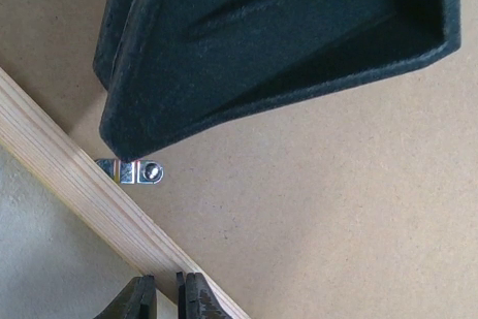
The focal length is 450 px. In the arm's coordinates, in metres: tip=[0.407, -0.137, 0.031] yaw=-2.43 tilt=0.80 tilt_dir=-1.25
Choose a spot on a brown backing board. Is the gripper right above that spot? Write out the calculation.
Brown backing board: pixel (396, 211)
Where the gripper would land: (154, 272)
Error right in the picture ≈ 0.117 m
Error up in the picture ≈ 0.019 m
Picture right, in the arm's axes = (cos(yaw), sin(yaw)) = (cos(-2.43), sin(-2.43)) = (-0.757, -0.653)
Picture up, in the arm's axes = (-sin(yaw), cos(yaw)) = (0.653, -0.757)
Move = error right * picture right + error up * picture up = 0.117 * (-0.757, -0.653) + 0.019 * (0.653, -0.757) = (-0.076, -0.091) m
Goal = tip + move = (0.407, -0.137) + (-0.076, -0.091) = (0.331, -0.228) m
Distance to move = sqrt((-0.076)^2 + (-0.091)^2) = 0.119 m
Lined up (within 0.02 m)? 0.119 >= 0.02, so no
